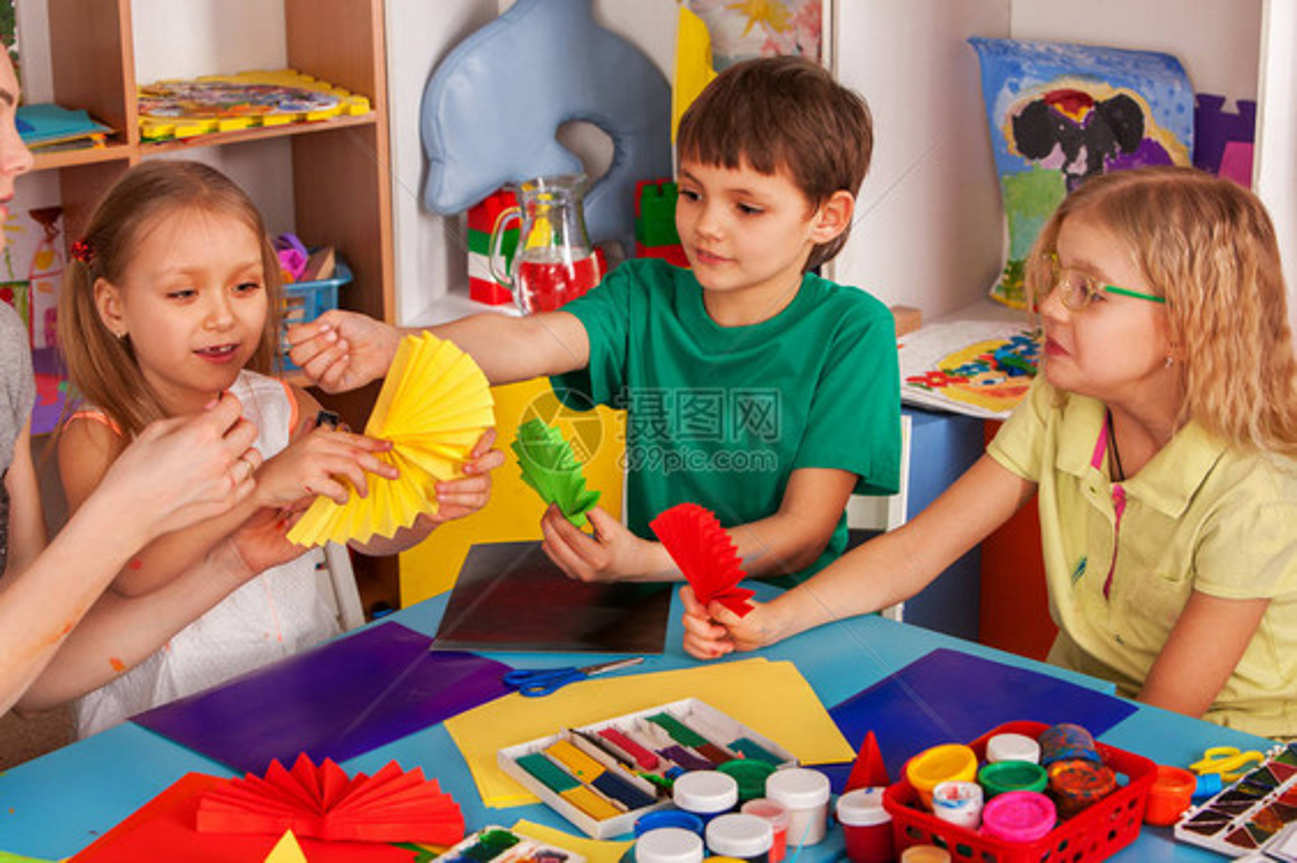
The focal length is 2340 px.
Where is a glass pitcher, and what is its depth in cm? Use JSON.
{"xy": [548, 245], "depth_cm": 308.2}
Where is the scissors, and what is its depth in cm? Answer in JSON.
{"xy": [559, 677], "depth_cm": 199.6}
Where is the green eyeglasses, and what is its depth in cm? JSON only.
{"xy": [1085, 289], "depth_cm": 213.9}
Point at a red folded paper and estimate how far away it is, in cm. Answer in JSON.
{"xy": [335, 806], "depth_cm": 176.0}
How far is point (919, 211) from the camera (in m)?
3.333
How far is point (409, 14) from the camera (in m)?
3.292
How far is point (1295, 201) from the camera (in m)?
2.869
